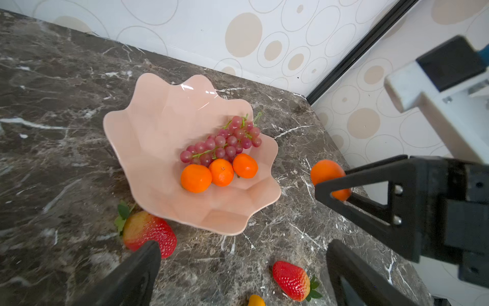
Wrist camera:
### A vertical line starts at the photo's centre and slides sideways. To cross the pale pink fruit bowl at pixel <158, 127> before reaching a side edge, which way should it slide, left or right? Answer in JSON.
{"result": "left"}

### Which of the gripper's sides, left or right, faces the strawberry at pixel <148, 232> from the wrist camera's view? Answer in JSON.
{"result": "left"}

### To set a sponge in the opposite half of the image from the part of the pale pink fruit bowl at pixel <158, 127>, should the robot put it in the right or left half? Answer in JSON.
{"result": "right"}

